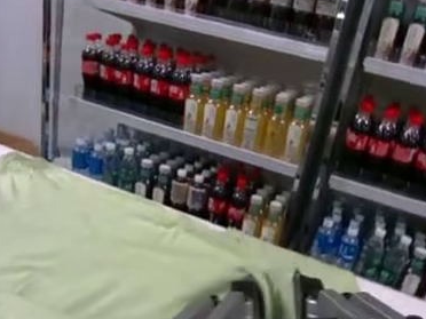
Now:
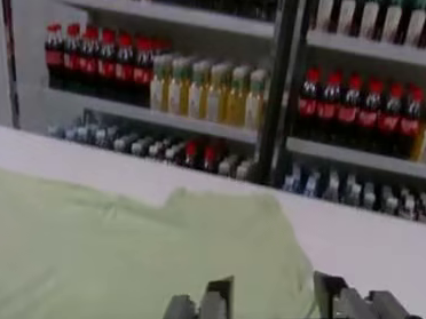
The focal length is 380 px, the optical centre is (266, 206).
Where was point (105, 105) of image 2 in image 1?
[137, 121]
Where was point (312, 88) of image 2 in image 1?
[364, 121]
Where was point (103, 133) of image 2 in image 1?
[132, 150]
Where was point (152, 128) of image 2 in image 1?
[184, 149]
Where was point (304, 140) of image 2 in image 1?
[349, 178]
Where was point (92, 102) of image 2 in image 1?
[124, 116]
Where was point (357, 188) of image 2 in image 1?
[407, 239]
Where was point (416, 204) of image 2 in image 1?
out of view
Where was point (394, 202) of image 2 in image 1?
out of view
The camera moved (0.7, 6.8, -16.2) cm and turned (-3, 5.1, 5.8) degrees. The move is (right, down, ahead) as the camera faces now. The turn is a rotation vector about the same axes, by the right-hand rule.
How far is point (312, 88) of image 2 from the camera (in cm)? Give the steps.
In image 1: (364, 121)
Lens distortion: small
With the camera's turn undone = (364, 121) rotated by (3, -5.1, -5.8) degrees = (320, 94)
Shift in x = 320 - 312 = 8 px, too small to triangulate
Depth by eye: about 129.3 cm
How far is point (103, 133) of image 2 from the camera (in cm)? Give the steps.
In image 1: (132, 150)
Lens distortion: small
With the camera's turn undone = (132, 150) rotated by (3, -5.1, -5.8) degrees = (85, 143)
Shift in x = 85 - 103 = -18 px
Pixels from centre = 85 - 266 = -181 px
Depth = (focal length * move right - pixels from centre * move ahead) / shift = (380 * 0.7 - (-181) * (-16.2)) / (-18) = (266 - 2932.2) / (-18) = -2666.2 / (-18) = 148.1 cm
